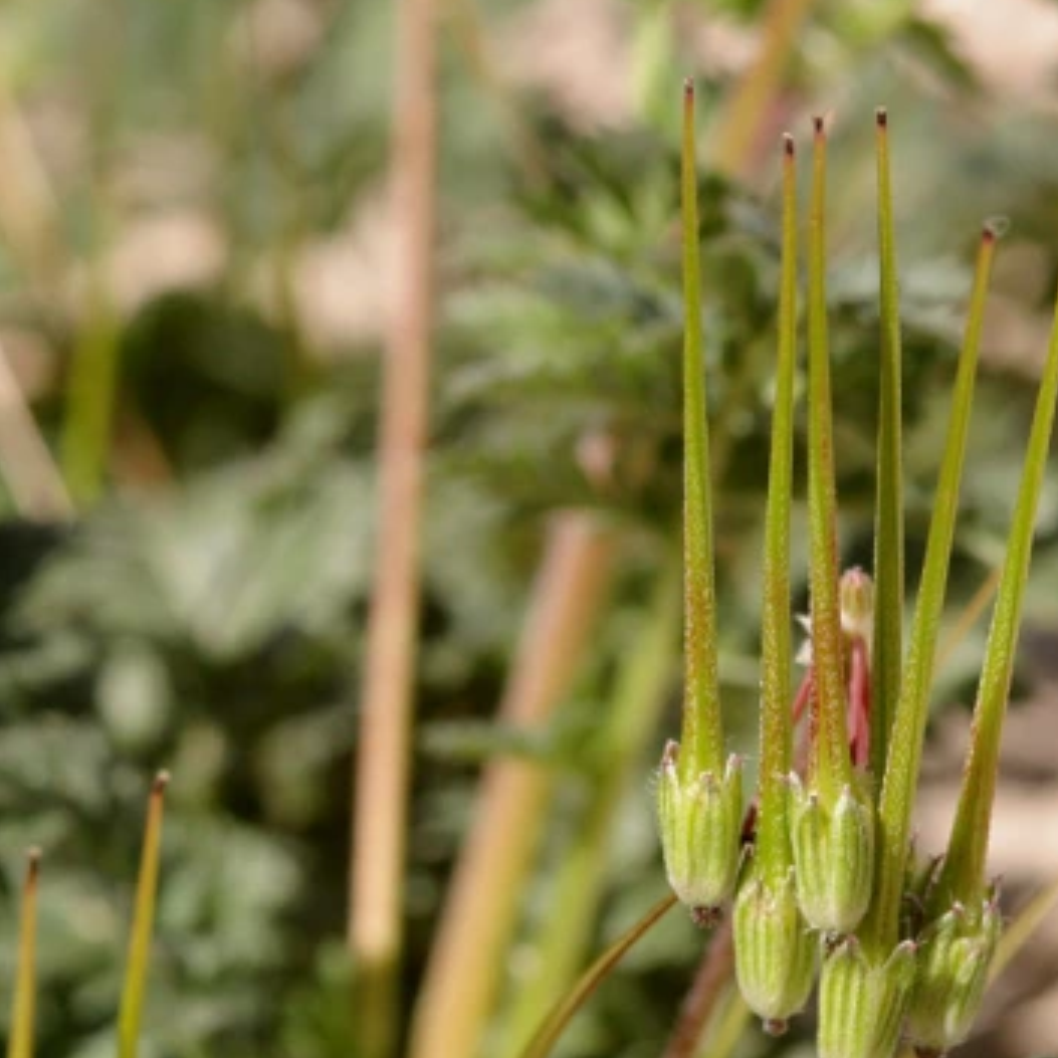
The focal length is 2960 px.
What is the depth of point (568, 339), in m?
0.179
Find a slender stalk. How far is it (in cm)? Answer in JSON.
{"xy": [541, 670], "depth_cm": 21.0}
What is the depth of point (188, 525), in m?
0.229
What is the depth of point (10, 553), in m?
0.204
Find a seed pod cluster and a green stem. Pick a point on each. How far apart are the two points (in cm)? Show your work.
Seed pod cluster: pixel (848, 691), depth ≈ 13.0 cm
Green stem: pixel (779, 559), depth ≈ 12.4 cm
Offset in the image plane ≈ 0.7 cm
Depth offset = 13.0 - 12.4 = 0.6 cm
Straight-line distance = √(offset in the image plane² + depth offset²) = √(0.7² + 0.6²) = 0.9 cm
